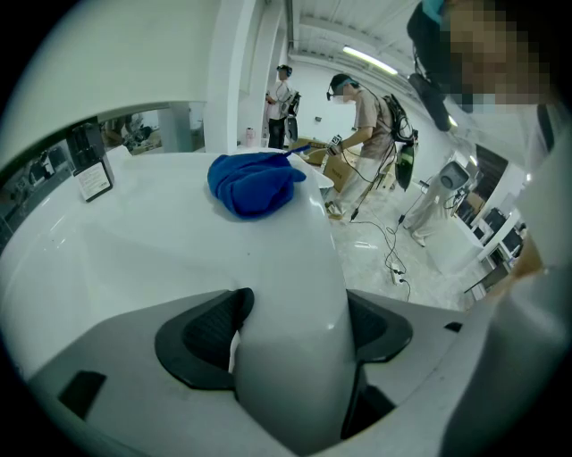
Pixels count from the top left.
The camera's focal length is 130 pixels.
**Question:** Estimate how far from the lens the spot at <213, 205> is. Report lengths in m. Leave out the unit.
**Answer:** 0.143

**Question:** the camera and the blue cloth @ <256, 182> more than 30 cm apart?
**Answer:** No.

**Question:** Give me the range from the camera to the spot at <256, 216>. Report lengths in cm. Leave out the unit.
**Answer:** 13.4

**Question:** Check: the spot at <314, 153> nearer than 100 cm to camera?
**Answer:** No.

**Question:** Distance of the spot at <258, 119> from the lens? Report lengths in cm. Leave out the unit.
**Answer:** 152.9

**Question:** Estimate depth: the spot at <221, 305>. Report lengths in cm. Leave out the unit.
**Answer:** 6.2

